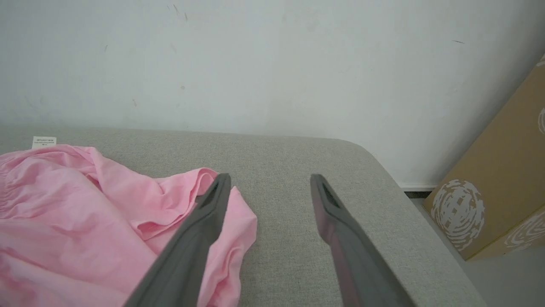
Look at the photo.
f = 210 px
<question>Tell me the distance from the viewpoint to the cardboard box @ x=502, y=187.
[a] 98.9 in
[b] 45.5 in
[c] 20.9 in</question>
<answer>c</answer>
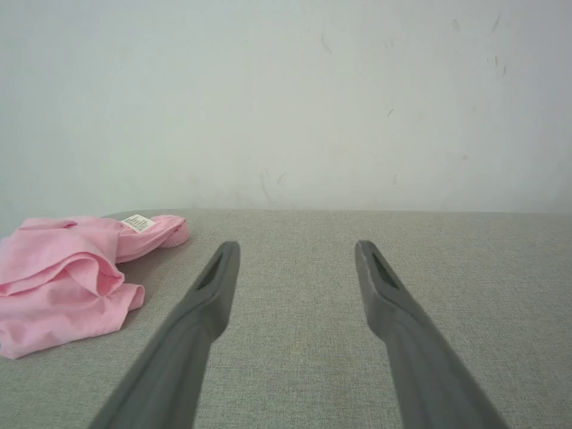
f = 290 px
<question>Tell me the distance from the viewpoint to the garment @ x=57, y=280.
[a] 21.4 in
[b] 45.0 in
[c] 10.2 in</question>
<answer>c</answer>
